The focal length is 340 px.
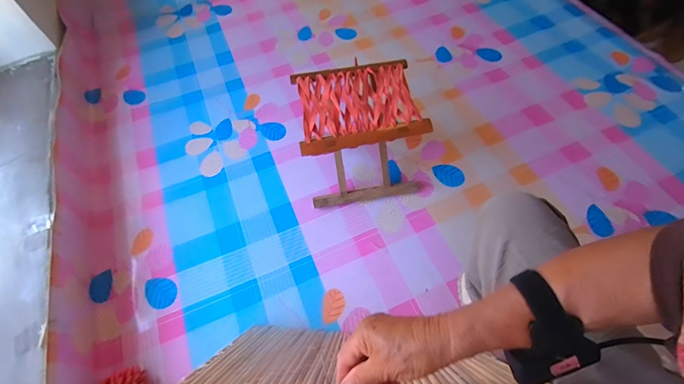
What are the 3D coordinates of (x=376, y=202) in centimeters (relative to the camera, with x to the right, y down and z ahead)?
(8.9, 2.8, 89.2)

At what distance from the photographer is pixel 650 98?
0.935 m

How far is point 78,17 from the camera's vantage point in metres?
1.190

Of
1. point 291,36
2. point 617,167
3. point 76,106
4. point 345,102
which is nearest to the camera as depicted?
point 345,102

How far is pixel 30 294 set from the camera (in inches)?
25.75

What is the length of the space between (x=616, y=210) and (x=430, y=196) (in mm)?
432

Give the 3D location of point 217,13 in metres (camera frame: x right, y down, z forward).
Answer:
(-0.477, -0.684, 1.301)

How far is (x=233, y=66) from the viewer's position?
116.5cm

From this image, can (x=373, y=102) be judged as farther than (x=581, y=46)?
No

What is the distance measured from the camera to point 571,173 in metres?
0.841

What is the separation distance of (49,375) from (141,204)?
43.3cm

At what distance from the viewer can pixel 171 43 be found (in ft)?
3.997

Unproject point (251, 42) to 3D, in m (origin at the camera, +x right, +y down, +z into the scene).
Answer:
(-0.327, -0.539, 1.226)

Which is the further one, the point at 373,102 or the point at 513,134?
the point at 513,134

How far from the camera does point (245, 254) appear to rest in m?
0.837

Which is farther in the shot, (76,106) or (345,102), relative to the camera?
(76,106)

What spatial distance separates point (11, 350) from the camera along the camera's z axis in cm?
61.1

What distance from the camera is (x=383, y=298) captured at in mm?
768

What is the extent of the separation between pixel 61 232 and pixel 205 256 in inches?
12.08

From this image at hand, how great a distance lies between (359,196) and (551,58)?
2.525 feet

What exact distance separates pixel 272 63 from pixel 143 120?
1.485ft

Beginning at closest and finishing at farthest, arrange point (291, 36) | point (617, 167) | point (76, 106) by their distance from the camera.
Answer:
point (617, 167)
point (76, 106)
point (291, 36)

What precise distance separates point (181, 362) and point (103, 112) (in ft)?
2.650
